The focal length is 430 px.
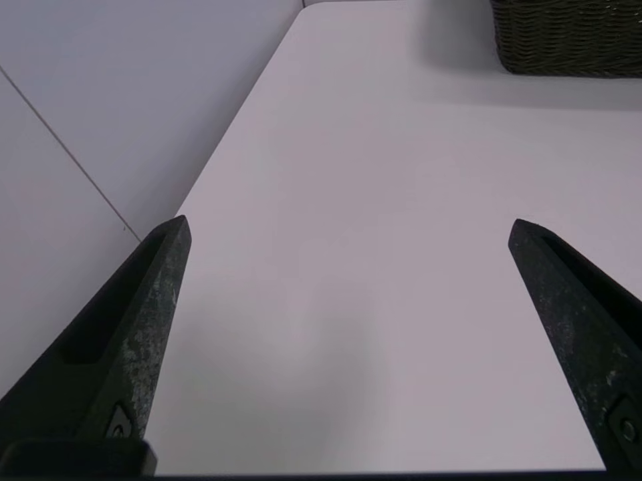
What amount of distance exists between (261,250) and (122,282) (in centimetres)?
24.0

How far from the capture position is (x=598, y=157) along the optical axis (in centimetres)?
33.4

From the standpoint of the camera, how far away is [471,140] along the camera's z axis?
1.207ft

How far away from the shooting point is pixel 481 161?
0.35 meters

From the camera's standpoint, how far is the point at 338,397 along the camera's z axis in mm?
255

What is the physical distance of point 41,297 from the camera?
0.998 ft

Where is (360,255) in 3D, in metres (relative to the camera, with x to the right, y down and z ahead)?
(0.029, 0.011, 0.315)

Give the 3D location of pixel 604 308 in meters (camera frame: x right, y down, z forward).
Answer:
(0.059, 0.014, 0.089)

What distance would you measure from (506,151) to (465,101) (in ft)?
0.25

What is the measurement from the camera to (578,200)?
31.3 centimetres

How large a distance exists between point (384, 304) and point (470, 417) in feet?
0.28

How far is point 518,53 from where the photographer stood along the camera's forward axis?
1.277ft

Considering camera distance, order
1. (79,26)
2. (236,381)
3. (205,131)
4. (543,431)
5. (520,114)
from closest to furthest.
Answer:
(543,431) < (236,381) < (79,26) < (520,114) < (205,131)

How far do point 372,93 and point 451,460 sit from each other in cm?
33.5

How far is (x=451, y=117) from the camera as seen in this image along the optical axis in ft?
1.28

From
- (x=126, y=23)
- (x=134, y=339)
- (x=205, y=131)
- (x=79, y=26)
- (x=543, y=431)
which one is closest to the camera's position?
(x=134, y=339)

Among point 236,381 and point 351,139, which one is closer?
point 236,381

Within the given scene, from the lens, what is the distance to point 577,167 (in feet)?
1.09

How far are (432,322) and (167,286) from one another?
0.677 feet

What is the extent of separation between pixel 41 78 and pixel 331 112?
0.24 meters

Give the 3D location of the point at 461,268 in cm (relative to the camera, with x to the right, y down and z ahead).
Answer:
(9.6, 1.9, 29.4)

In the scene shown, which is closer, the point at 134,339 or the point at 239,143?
the point at 134,339
